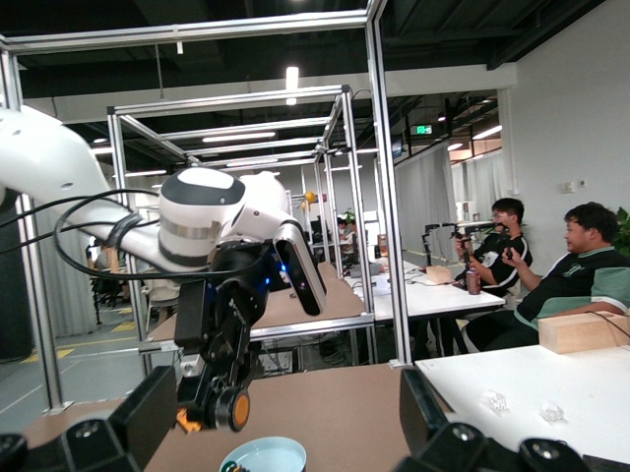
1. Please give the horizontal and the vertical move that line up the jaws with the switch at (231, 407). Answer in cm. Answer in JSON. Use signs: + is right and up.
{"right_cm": -8.7, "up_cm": -17.2}
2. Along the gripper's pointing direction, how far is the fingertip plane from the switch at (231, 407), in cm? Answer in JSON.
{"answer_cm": 26.5}
